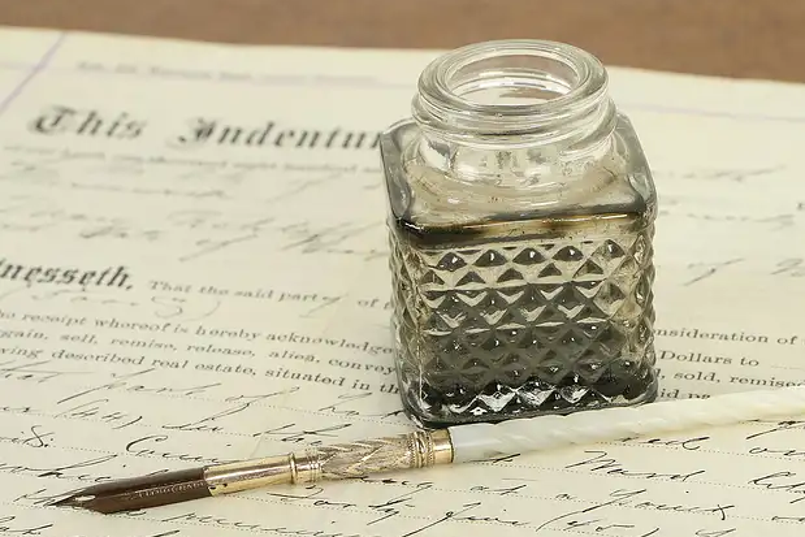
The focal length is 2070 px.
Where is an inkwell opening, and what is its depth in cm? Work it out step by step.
Pixel: (514, 113)
Endpoints: (412, 113), (613, 111)
Size in pixels = √((613 − 412)² + (113 − 111)²) = 201 px
True size ≈ 3.2 cm
Distance = focal length × true size ÷ size in pixels = 2070 × 3.2 ÷ 201 = 33.0 cm
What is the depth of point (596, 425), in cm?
34.2
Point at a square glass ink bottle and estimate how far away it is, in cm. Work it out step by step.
Pixel: (519, 238)
Endpoints: (509, 40), (527, 415)
Size in pixels = √((527 − 509)² + (415 − 40)²) = 375 px
True size ≈ 6.1 cm
Distance = focal length × true size ÷ size in pixels = 2070 × 6.1 ÷ 375 = 33.7 cm
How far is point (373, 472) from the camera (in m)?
0.336
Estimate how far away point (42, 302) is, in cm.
38.2
